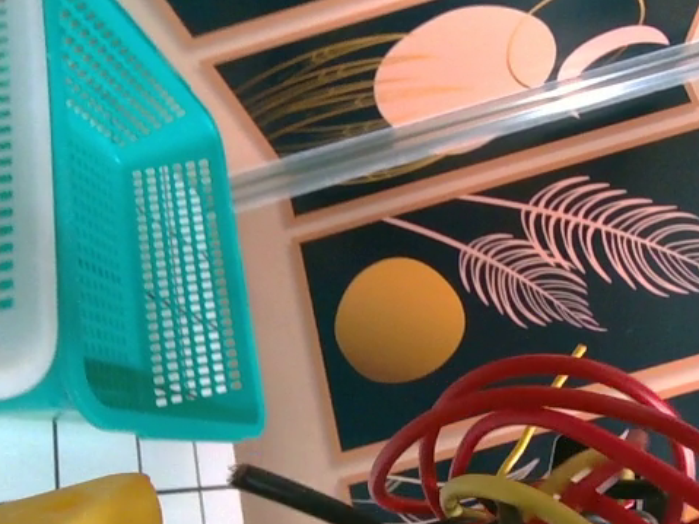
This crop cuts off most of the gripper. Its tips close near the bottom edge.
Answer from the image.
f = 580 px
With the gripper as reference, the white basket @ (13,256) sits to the left.
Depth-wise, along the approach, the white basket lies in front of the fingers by 20.9cm.
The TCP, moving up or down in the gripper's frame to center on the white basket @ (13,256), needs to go 4.5cm down.
